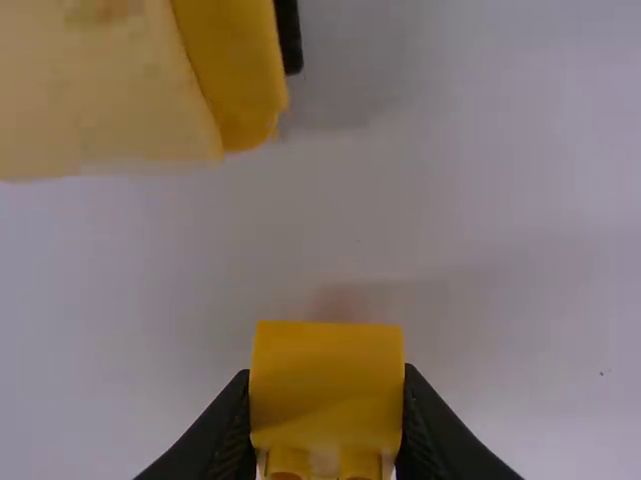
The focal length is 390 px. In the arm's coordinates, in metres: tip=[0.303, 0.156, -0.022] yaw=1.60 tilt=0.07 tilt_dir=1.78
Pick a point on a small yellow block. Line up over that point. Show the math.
Small yellow block: pixel (327, 365)
Going straight down, the gripper lands at: (324, 388)
Gap right in the image: about 0.000 m
Gap up in the image: about 0.015 m
Image right, in the arm's axes = (cos(yaw), sin(yaw)) = (cos(1.60), sin(1.60)) = (-0.029, 1.000)
Image up, in the arm's axes = (-sin(yaw), cos(yaw)) = (-1.000, -0.029)
Move = gap right * image right + gap up * image up = 0.000 * (-0.029, 1.000) + 0.015 * (-1.000, -0.029) = (-0.015, 0.000) m
New position = tip + move = (0.303, 0.156) + (-0.015, 0.000) = (0.288, 0.156) m
Length of the move = sqrt((-0.015)^2 + 0.000^2) = 0.015 m
Lined up already (within 0.02 m)? 0.015 < 0.02, so yes
